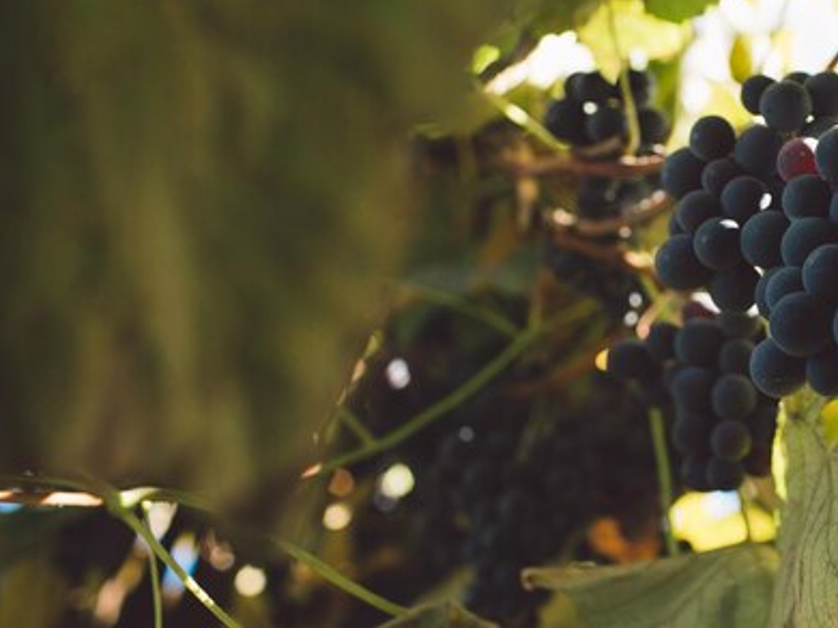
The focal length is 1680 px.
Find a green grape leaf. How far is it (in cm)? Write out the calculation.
Pixel: (671, 603)
Edges: (527, 583), (772, 596)
Size in the image = √((772 - 527)² + (596 - 583)²) = 245 px
Physical size ≈ 7.5 cm
Depth = focal length × physical size / size in the image = 1680 × 7.5 / 245 = 51.4 cm
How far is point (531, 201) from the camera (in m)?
0.656
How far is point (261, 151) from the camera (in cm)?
28.7
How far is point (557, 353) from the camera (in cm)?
69.5
